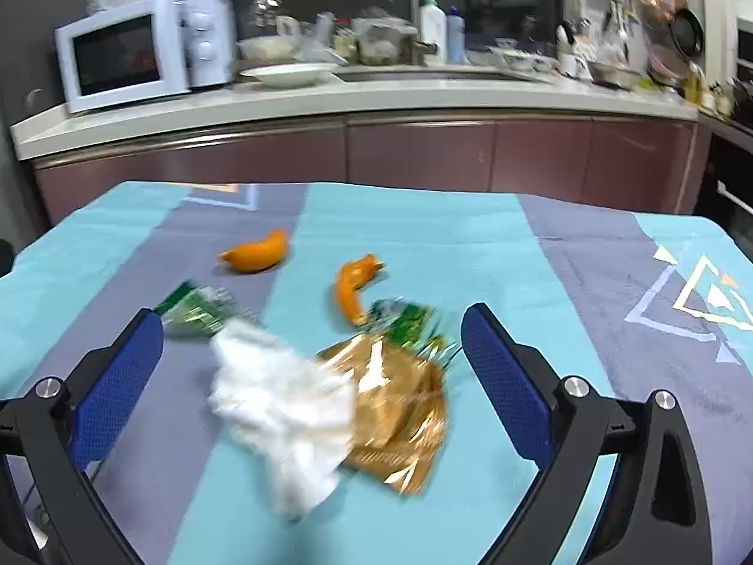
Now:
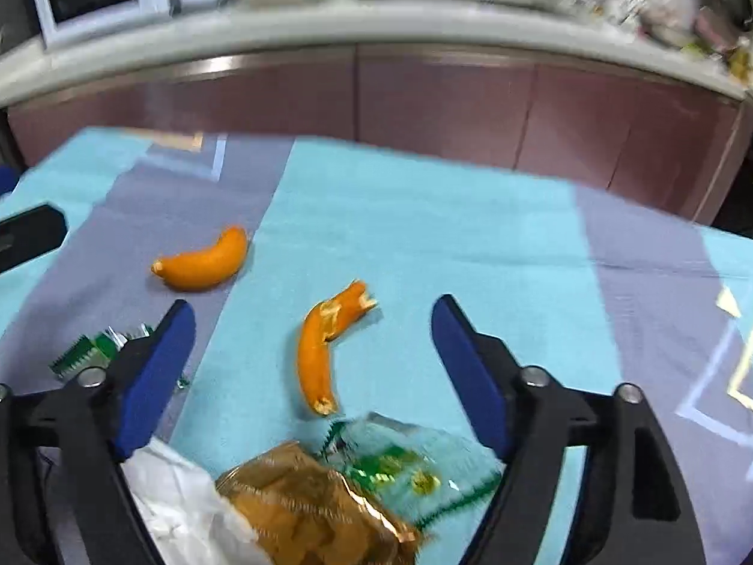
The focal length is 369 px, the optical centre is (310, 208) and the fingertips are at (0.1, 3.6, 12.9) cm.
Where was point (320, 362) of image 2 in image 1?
[353, 299]
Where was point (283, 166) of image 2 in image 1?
[304, 198]
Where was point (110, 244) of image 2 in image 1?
[173, 251]
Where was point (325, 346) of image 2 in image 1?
[354, 292]
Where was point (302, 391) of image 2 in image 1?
[343, 315]
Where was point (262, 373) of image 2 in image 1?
[310, 312]
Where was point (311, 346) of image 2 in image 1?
[346, 287]
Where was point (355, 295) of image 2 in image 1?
[369, 261]
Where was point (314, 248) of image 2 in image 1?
[338, 243]
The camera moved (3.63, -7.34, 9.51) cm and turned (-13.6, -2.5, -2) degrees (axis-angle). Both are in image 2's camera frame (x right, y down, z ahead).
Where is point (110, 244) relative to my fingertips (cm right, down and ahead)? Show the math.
In image 1: (173, 251)
Lens distortion: large, but it mostly cancels out here
Corrected for the turn = (173, 251) rotated by (13.6, 2.5, 2) degrees = (191, 159)
Shift in y = 159 − 244 = -85 px
Pixels from centre = 159 − 208 = -49 px
Depth = (focal length × move down − pixels from centre × move ahead) ÷ shift = (369 × (-7.34) − (-49) × 9.51) ÷ (-85) = (-2708.46 − (-465.99)) ÷ (-85) = -2242.47 ÷ (-85) = 26.4 cm
Right of the camera ≈ -16.1 cm
Down from the camera ≈ 2.9 cm
Offset = (right, down, depth) − fingertips = (-16.1, 2.9, 26.4) − (0.1, 3.6, 12.9) = (-16.2, -0.7, 13.5) cm
Between the fingers? no
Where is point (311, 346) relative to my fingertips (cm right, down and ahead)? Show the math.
In image 1: (346, 287)
Lens distortion: small
Corrected for the turn = (346, 287) rotated by (13.6, 2.5, 2) degrees = (360, 200)
Shift in y = 200 − 346 = -146 px
Pixels from centre = 200 − 208 = -8 px
Depth = (focal length × move down − pixels from centre × move ahead) ÷ shift = (369 × (-7.34) − (-8) × 9.51) ÷ (-146) = (-2708.46 − (-76.08)) ÷ (-146) = -2632.38 ÷ (-146) = 18.0 cm
Right of the camera ≈ 0.0 cm
Down from the camera ≈ 7.1 cm
Offset = (right, down, depth) − fingertips = (0.0, 7.1, 18.0) − (0.1, 3.6, 12.9) = (-0.1, 3.5, 5.1) cm
Between the fingers? no
